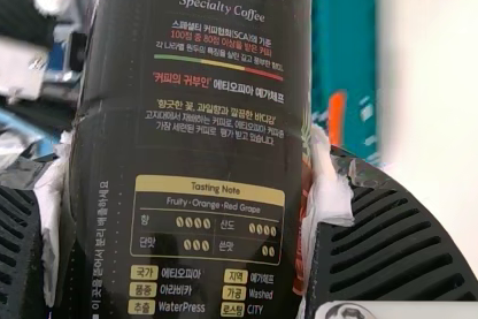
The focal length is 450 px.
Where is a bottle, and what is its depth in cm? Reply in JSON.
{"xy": [176, 306], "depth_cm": 8.6}
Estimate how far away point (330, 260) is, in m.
0.08
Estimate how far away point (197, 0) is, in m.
0.10
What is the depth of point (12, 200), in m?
0.09
